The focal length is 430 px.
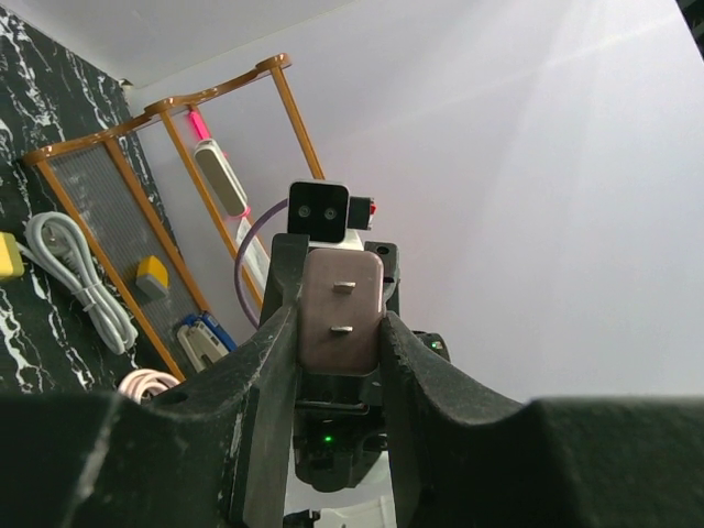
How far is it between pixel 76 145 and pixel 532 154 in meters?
0.703

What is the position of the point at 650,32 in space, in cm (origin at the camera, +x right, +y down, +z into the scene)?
(53.7, -41.1, 74.6)

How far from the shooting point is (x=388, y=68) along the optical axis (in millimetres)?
799

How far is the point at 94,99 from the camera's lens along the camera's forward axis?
664 millimetres

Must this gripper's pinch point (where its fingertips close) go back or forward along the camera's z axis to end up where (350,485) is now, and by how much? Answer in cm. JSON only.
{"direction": "forward", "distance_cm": 21.9}

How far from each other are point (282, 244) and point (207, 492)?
0.672ft

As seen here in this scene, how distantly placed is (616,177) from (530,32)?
301mm

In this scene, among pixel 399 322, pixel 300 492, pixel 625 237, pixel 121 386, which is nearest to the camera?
pixel 399 322

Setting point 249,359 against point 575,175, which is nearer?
point 249,359

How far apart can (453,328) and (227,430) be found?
74.6cm

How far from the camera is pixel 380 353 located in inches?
5.40

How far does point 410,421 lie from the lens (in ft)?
0.277

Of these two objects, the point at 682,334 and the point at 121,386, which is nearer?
the point at 121,386

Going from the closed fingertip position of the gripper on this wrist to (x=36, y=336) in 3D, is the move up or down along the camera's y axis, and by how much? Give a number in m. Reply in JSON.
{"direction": "down", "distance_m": 0.047}

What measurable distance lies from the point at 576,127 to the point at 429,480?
84.2 centimetres

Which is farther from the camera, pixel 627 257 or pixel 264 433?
pixel 627 257

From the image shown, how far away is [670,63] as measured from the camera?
29.23 inches

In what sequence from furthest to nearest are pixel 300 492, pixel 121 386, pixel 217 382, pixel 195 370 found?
pixel 300 492, pixel 195 370, pixel 121 386, pixel 217 382

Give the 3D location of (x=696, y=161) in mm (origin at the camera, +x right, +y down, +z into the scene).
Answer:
(609, -183, 735)

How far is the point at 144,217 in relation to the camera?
668mm

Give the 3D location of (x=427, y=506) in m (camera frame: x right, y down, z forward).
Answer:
(0.014, 0.040, 0.072)

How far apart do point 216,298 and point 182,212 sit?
0.169m

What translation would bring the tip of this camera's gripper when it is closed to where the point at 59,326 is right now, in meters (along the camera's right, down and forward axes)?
(-0.288, 0.042, 0.286)

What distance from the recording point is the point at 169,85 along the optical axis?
836mm

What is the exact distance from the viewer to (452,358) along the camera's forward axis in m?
0.776

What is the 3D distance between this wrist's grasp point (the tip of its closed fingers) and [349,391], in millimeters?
86

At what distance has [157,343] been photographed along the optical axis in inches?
21.93
